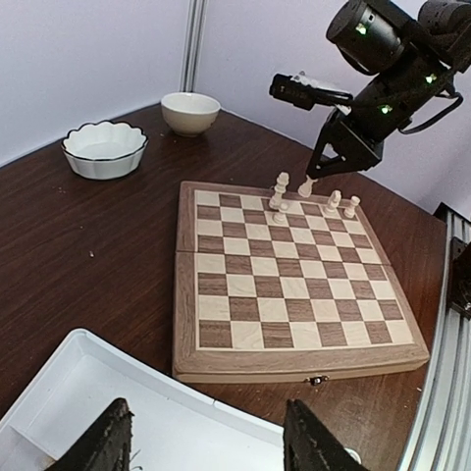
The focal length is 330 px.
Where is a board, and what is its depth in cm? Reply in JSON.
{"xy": [292, 299], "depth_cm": 34.2}
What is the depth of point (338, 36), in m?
0.241
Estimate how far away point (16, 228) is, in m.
0.395
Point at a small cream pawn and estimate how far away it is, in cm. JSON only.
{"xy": [349, 211], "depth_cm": 46.2}
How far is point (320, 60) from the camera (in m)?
0.610
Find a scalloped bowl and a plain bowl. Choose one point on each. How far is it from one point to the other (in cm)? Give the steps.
Scalloped bowl: at (103, 151), depth ≈ 53.9 cm
Plain bowl: at (194, 118), depth ≈ 57.2 cm
Gap in the image plane ≈ 17.2 cm
Depth gap = 57.2 - 53.9 = 3.3 cm
Total distance = sqrt(gap in the image plane^2 + depth gap^2) = sqrt(17.2^2 + 3.3^2) = 17.5 cm
